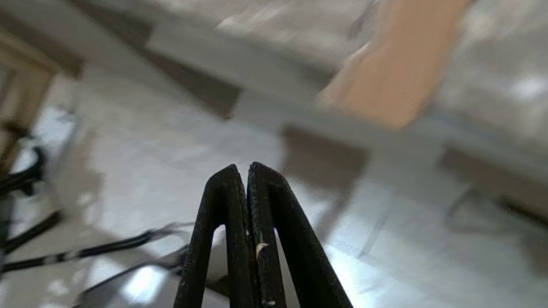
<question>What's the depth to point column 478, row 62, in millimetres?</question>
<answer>169 mm</answer>
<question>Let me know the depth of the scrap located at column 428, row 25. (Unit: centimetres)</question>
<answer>17.4 cm</answer>
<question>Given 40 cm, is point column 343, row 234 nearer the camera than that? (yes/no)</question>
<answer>no</answer>
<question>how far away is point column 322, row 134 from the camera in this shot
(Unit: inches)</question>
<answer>41.5 in</answer>
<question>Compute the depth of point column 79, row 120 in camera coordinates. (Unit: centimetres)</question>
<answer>118.2 cm</answer>
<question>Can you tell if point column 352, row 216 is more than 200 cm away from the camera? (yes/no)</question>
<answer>no</answer>
